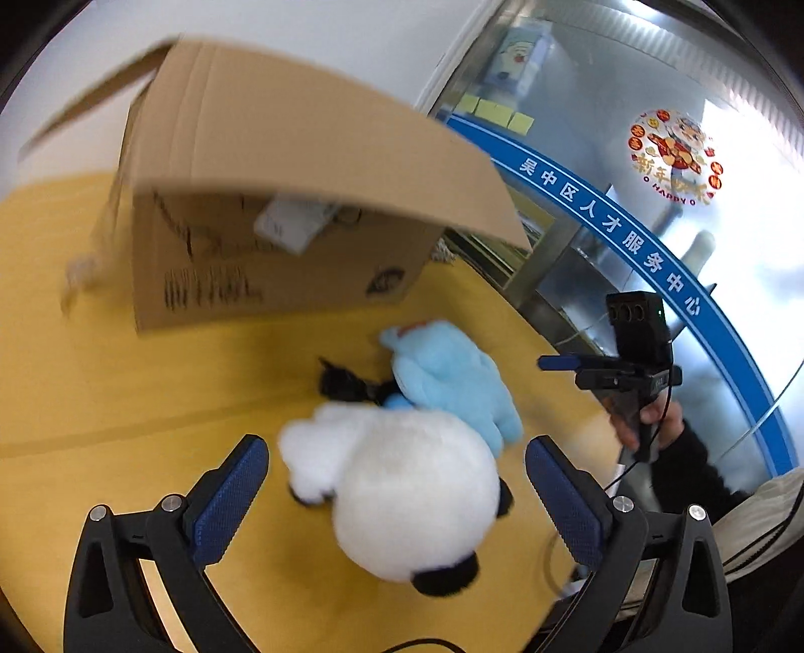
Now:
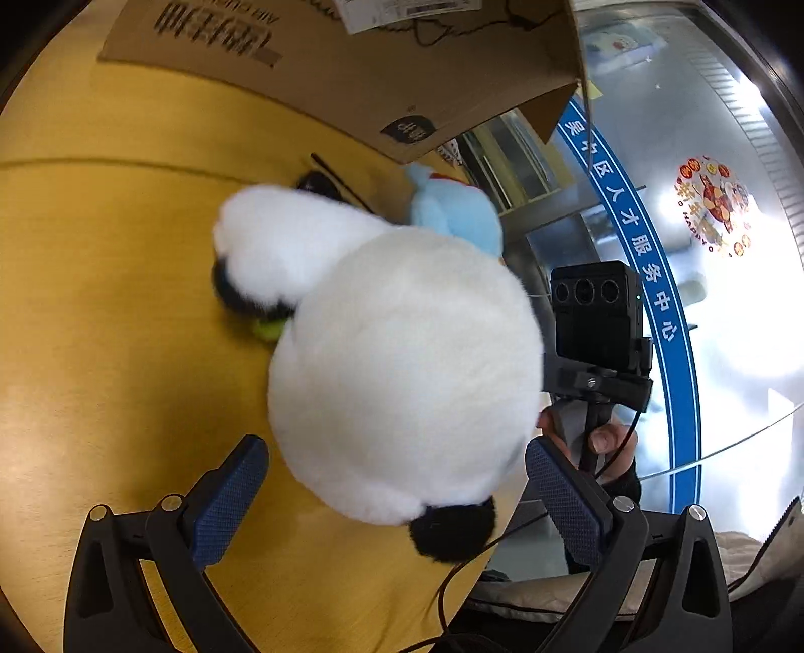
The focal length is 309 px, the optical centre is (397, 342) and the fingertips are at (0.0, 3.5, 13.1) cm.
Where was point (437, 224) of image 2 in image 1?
[413, 375]
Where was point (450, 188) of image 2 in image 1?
[417, 337]
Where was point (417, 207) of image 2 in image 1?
[396, 368]
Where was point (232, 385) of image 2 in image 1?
[320, 534]
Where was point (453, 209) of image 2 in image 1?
[423, 355]
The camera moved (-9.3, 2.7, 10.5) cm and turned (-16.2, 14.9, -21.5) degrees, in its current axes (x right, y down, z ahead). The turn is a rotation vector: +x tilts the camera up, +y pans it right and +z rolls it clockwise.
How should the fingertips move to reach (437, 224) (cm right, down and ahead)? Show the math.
Match in image 1: (413, 375)
Lens distortion: small
Without the rotation = (413, 375) rotated by (16.2, -14.9, 21.5) degrees = (336, 276)
Disparity in x = 336 − 437 = -101 px
Pixels from centre = 336 − 397 = -61 px
Depth = (focal length × move right − pixels from centre × move ahead) / disparity = (309 × (-9.3) − (-61) × 10.5) / (-101) = (-2873.7 − (-640.5)) / (-101) = -2233.2 / (-101) = 22.1 cm
Right of the camera ≈ 3.1 cm
Down from the camera ≈ -9.0 cm
From the fingertips = (right, down, depth) − fingertips = (3.1, -9.0, 22.1) − (0.0, 3.5, 13.1) = (3.1, -12.5, 9.0) cm
Is that point where the fingertips would close? no
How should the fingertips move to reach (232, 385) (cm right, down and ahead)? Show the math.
Match in image 1: (320, 534)
Lens distortion: too large to triangulate
Estimated depth ≈ 15.2 cm
Right of the camera ≈ -9.0 cm
Down from the camera ≈ 2.4 cm
From the fingertips = (right, down, depth) − fingertips = (-9.0, 2.4, 15.2) − (0.0, 3.5, 13.1) = (-9.0, -1.1, 2.1) cm
Is that point where the fingertips would close? no
